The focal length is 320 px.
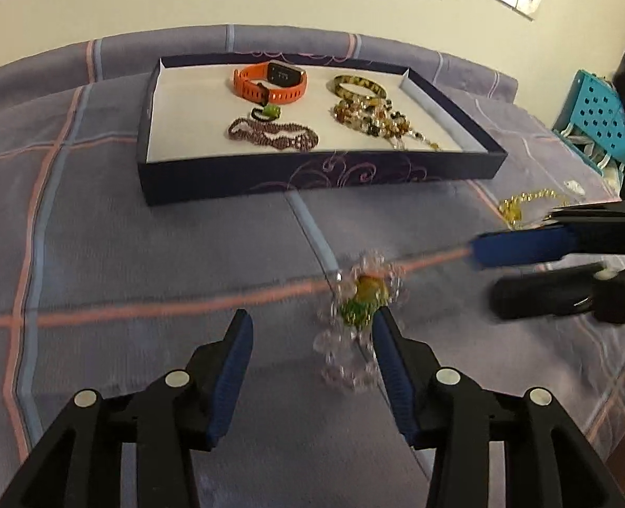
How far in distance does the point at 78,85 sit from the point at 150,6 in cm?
12.5

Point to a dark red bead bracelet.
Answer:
(275,139)

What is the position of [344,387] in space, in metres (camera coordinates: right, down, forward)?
(0.014, 0.058, 0.132)

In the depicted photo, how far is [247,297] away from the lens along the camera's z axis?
15.0cm

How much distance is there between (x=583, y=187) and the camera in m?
0.33

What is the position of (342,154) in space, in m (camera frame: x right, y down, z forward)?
(0.018, -0.060, 0.190)

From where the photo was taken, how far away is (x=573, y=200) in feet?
0.95

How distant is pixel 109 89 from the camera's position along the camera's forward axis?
0.24m

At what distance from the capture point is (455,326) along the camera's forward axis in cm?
16.1

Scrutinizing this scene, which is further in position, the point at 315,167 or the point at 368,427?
the point at 315,167

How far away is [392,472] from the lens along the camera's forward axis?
109mm

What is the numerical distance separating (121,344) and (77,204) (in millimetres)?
101

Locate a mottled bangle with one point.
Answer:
[358, 86]

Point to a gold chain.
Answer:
(527, 202)

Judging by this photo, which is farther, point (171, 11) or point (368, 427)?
point (171, 11)

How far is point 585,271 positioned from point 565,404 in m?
0.11

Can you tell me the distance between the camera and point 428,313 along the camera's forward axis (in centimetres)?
16.4

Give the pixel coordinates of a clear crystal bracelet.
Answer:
[358,310]

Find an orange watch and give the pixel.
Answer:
(271, 83)

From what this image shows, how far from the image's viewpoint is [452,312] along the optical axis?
0.17 meters

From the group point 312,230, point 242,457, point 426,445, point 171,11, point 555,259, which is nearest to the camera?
point 426,445

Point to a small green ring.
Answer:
[268, 111]

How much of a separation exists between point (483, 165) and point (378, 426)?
9.05 inches
